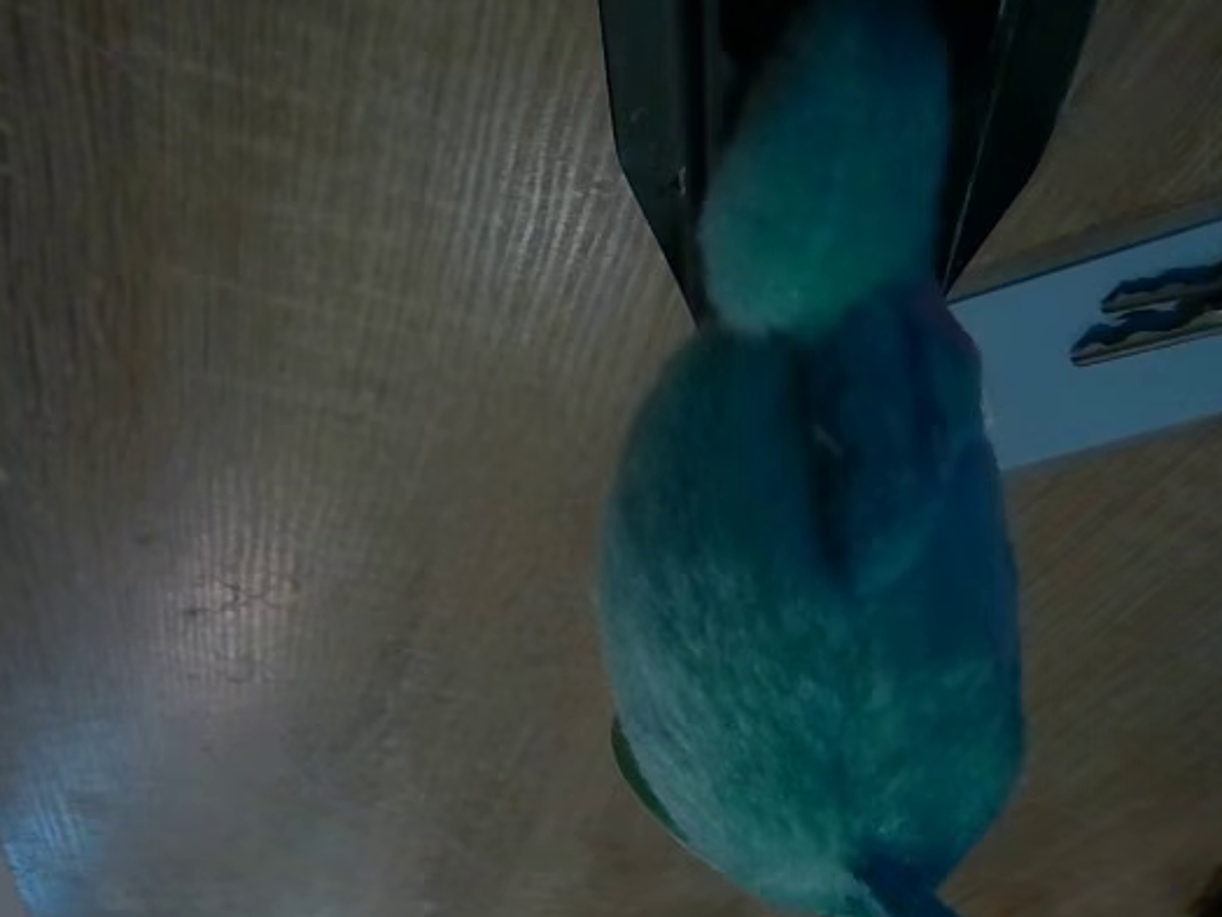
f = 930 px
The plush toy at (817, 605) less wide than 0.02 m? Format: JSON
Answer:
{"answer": false}
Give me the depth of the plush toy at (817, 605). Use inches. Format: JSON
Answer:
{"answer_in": 2.8}
